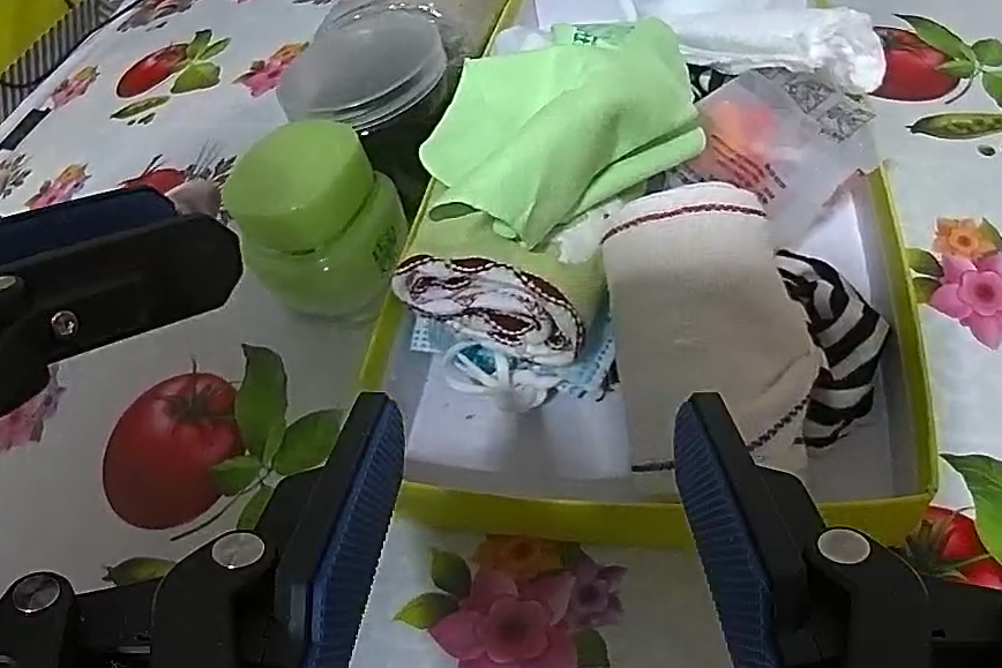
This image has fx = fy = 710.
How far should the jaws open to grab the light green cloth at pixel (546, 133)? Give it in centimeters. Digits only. 8
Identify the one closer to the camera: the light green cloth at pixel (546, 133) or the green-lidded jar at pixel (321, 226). light green cloth
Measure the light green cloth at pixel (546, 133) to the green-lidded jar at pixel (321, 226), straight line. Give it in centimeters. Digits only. 9
